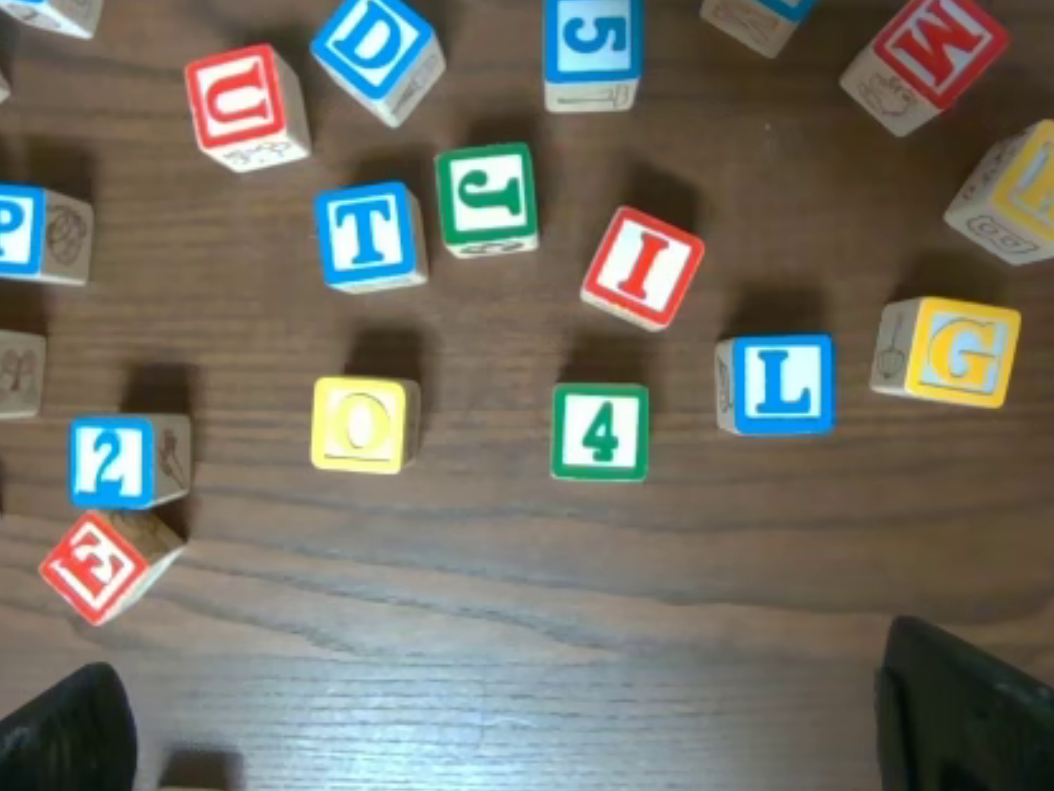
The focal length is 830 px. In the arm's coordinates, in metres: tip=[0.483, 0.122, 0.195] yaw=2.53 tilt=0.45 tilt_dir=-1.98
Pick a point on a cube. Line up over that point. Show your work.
Cube: at (1040, 188)
Where the gripper would land: (532, 512)
Gap right in the image ≈ 0.153 m
Gap up in the image ≈ 0.105 m
Image right, in the arm's axes = (cos(yaw), sin(yaw)) = (cos(2.53), sin(2.53)) = (-0.819, 0.574)
Image up, in the arm's axes = (-sin(yaw), cos(yaw)) = (-0.574, -0.819)
Move = gap right × image right + gap up × image up = 0.153 × (-0.819, 0.574) + 0.105 × (-0.574, -0.819) = (-0.186, 0.002) m
Goal = tip + move = (0.483, 0.122) + (-0.186, 0.002) = (0.297, 0.124) m
Length of the move = √((-0.186)² + 0.002²) = 0.186 m
Already lined up (within 0.02 m)? 0.186 ≥ 0.02, so no
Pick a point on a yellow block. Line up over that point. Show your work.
Yellow block: at (361, 404)
Where the gripper would land: (532, 512)
Gap right in the image ≈ -0.056 m
Gap up in the image ≈ 0.038 m
Image right, in the arm's axes = (cos(yaw), sin(yaw)) = (cos(2.53), sin(2.53)) = (-0.819, 0.574)
Image up, in the arm's axes = (-sin(yaw), cos(yaw)) = (-0.574, -0.819)
Move = gap right × image right + gap up × image up = -0.056 × (-0.819, 0.574) + 0.038 × (-0.574, -0.819) = (0.024, -0.063) m
Goal = tip + move = (0.483, 0.122) + (0.024, -0.063) = (0.507, 0.059) m
Length of the move = √(0.024² + (-0.063)²) = 0.067 m
Already lined up (within 0.02 m)? 0.067 ≥ 0.02, so no
